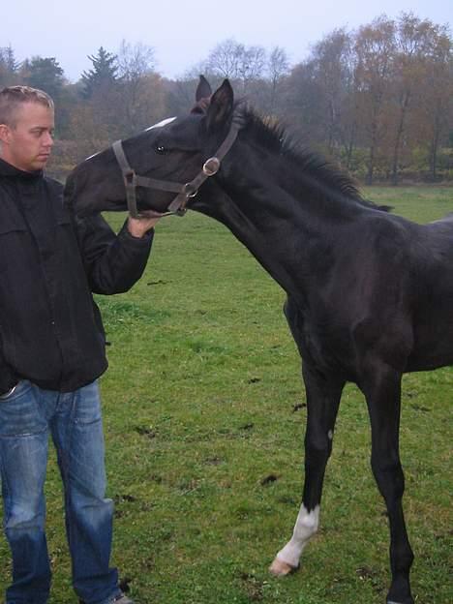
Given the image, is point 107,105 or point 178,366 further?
point 107,105

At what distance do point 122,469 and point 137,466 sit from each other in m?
0.11

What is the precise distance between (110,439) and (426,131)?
44.3m

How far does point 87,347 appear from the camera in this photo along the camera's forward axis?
274cm

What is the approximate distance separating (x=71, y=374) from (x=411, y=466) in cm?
286

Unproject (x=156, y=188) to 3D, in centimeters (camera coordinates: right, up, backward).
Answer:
(-31, 51, -287)

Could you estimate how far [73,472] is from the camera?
2.81m

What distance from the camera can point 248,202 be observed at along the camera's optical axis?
302cm

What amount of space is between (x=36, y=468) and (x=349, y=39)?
2029 inches

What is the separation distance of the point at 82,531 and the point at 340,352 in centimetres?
144

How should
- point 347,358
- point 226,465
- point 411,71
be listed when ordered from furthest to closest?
point 411,71
point 226,465
point 347,358

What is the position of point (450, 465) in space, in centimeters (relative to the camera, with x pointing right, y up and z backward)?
(160, -117, -459)

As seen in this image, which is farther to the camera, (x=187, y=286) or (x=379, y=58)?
(x=379, y=58)

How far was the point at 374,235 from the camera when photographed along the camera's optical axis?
3.17 metres

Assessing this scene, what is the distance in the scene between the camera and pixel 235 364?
258 inches

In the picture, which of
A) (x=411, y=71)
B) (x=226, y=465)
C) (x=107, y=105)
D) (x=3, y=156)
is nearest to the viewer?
(x=3, y=156)

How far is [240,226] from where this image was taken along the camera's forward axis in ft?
10.2

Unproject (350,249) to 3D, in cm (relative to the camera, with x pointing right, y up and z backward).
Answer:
(60, 26, -312)

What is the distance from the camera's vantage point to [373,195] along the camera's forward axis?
107 feet

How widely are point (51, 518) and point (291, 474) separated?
1588 millimetres

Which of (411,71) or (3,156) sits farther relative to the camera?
(411,71)

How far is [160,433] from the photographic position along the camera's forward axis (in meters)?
5.04

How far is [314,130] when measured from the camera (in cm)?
337
